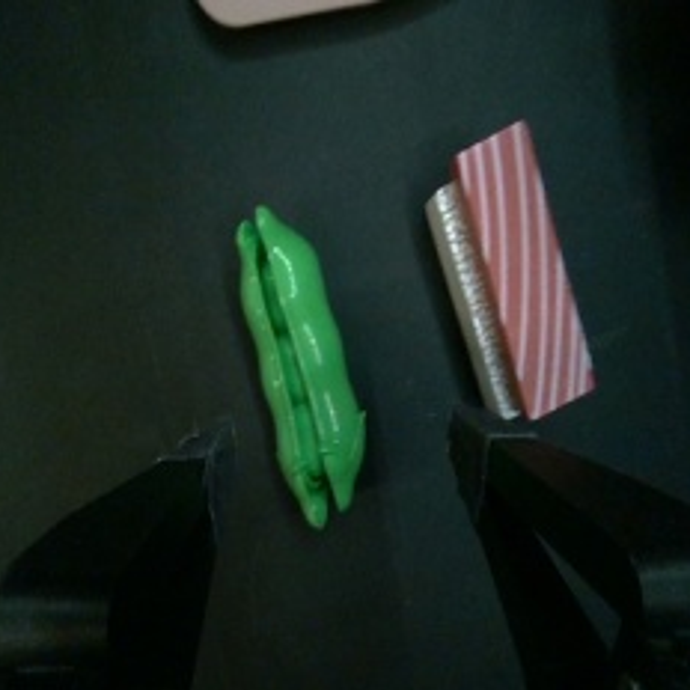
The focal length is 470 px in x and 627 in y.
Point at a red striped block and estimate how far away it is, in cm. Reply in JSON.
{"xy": [498, 179], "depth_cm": 16.8}
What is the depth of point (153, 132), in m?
0.20
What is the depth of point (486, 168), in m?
0.17
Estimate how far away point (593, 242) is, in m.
0.21
